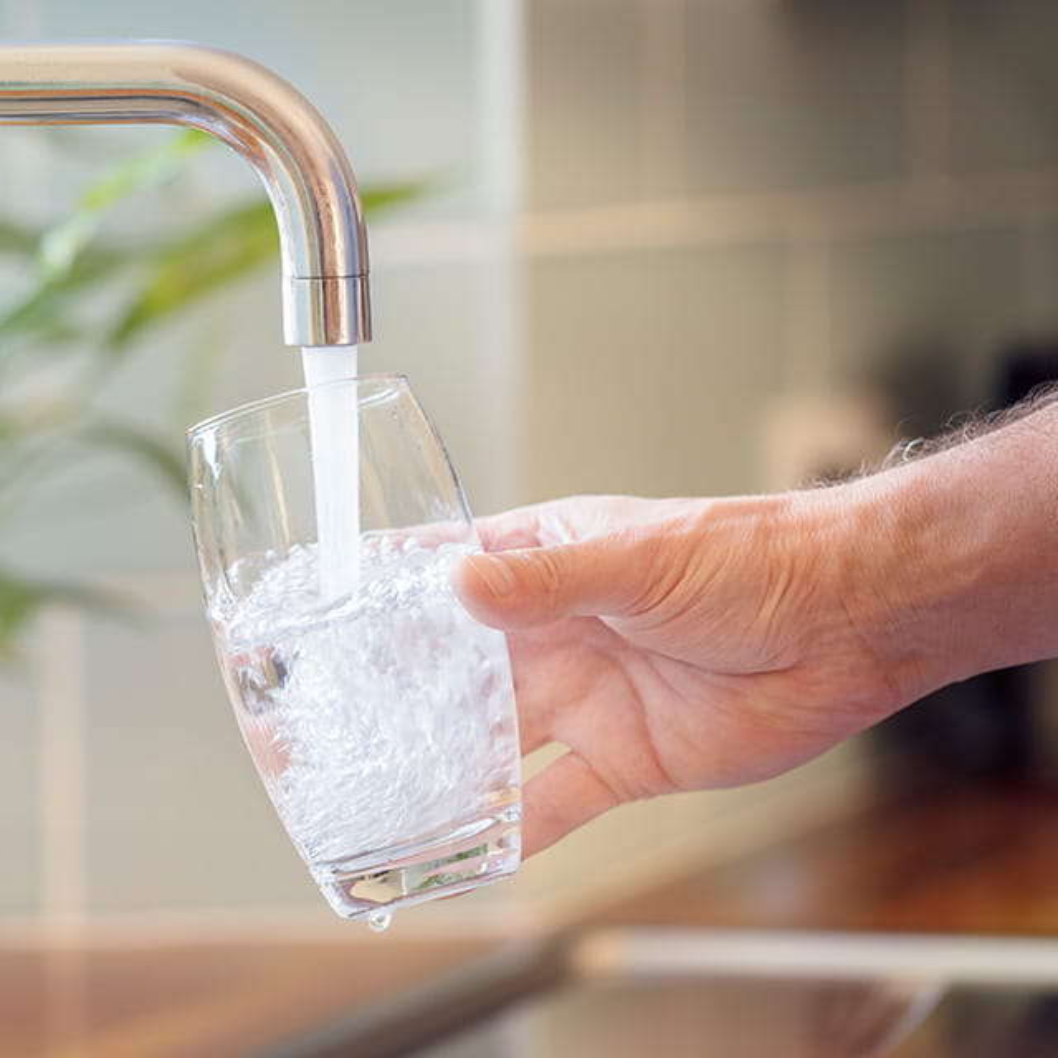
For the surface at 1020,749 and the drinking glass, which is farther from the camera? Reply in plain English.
It would be the surface at 1020,749.
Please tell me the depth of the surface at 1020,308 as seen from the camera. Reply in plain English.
It's roughly 195 cm from the lens.
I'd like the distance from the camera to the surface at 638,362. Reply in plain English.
Estimated at 161 cm.
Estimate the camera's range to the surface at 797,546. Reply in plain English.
Looks like 99 cm.
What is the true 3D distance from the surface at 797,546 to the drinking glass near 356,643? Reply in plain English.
I get 17 cm.
